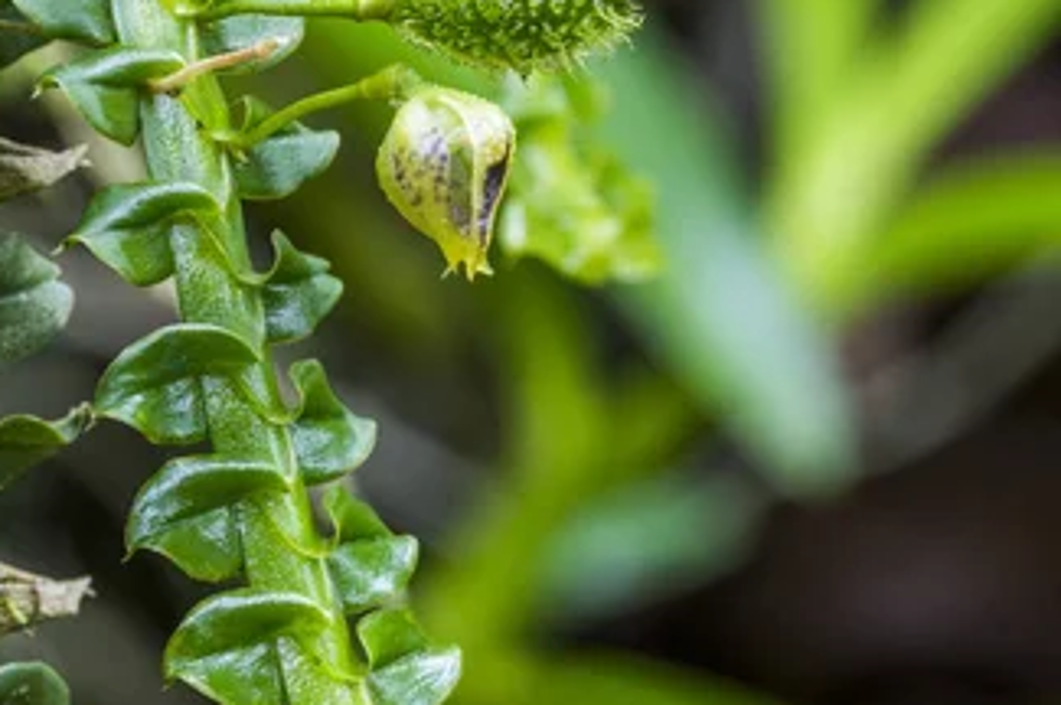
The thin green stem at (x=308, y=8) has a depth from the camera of twenty-two centimetres.
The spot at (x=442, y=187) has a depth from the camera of twenty-one centimetres.
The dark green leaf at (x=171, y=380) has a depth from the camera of twenty-two centimetres.
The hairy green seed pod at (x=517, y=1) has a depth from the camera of twenty-one centimetres.
